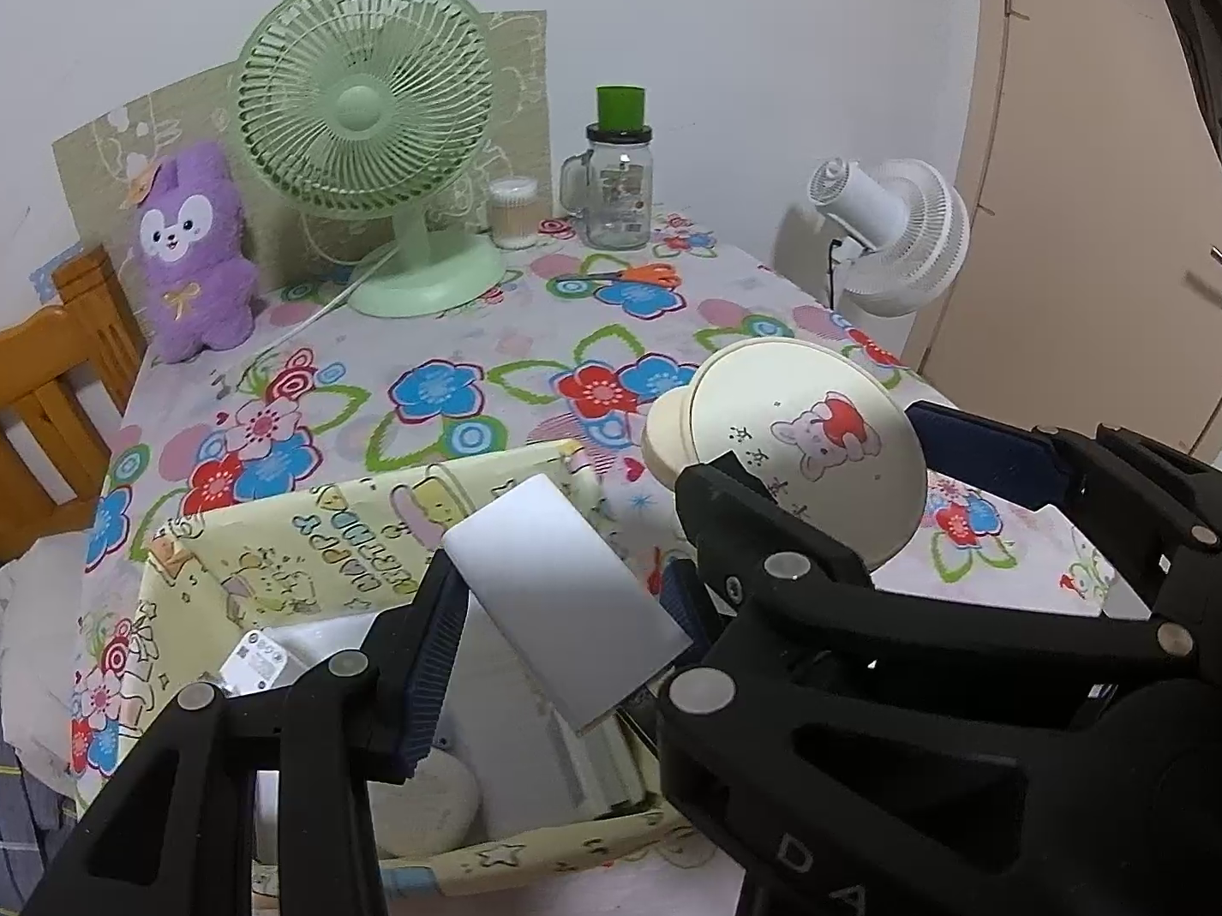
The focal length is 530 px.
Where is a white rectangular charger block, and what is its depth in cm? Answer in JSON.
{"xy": [590, 633], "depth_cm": 8.7}
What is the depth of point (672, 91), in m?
0.609
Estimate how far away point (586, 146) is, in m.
0.622
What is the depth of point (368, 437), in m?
0.363
